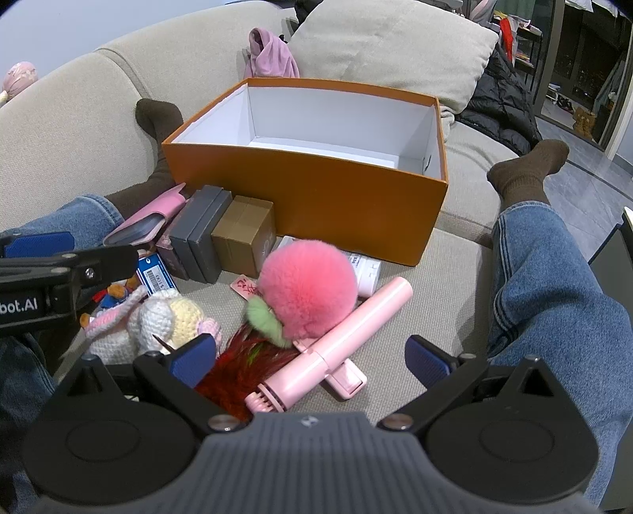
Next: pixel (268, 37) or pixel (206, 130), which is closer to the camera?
pixel (206, 130)
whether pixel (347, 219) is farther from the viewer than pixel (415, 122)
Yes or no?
No.
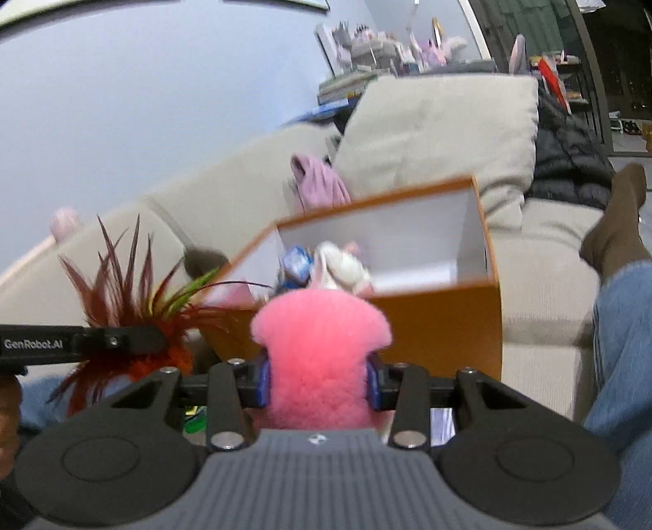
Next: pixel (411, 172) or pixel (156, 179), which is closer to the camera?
pixel (411, 172)
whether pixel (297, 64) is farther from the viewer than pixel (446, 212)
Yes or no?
Yes.
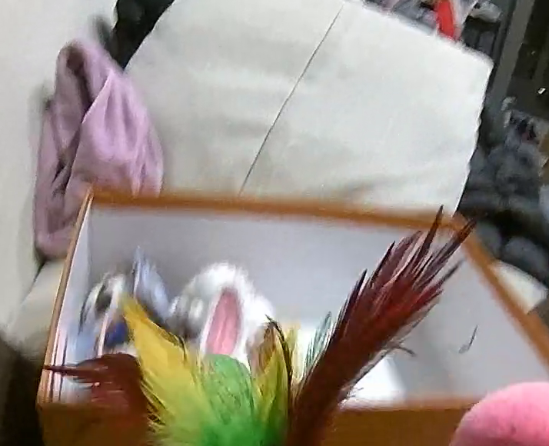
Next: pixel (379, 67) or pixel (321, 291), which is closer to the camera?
pixel (321, 291)
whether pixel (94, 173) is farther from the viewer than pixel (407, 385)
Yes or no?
Yes.
